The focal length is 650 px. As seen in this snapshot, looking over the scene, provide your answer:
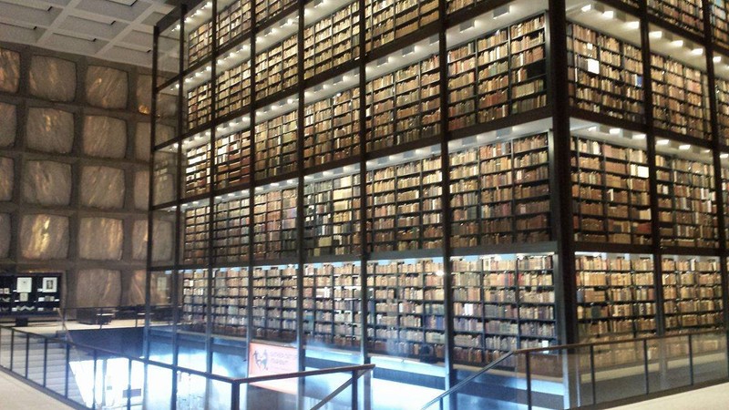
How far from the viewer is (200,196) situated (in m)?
14.1

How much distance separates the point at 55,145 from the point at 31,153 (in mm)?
701

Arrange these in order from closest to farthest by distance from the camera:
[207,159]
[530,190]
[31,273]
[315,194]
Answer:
[530,190]
[315,194]
[207,159]
[31,273]

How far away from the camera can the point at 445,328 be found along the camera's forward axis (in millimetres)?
8070

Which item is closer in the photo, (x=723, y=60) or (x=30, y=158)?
(x=723, y=60)

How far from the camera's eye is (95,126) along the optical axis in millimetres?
19234

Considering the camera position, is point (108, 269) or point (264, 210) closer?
point (264, 210)

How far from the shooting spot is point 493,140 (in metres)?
8.14

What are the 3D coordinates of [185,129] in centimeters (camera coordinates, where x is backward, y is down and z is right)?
(-1500, -174, -414)

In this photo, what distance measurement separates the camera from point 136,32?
1750 centimetres

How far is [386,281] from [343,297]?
107 cm

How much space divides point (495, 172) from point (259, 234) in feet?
18.9

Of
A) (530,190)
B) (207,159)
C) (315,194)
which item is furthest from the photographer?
(207,159)

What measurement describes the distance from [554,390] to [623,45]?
5127 millimetres

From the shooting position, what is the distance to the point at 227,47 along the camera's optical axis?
13.2 meters

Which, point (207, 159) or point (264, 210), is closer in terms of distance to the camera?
point (264, 210)

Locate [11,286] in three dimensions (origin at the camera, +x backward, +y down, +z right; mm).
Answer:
(-17016, 2139, -9262)

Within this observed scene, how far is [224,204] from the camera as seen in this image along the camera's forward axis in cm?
1402

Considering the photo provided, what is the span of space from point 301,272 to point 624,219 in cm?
517

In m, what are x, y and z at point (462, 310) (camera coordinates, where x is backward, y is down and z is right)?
(-8.31, 1.35, 1.26)

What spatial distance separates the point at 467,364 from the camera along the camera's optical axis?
7.95 m

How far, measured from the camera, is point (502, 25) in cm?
803

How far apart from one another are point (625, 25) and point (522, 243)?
308 centimetres
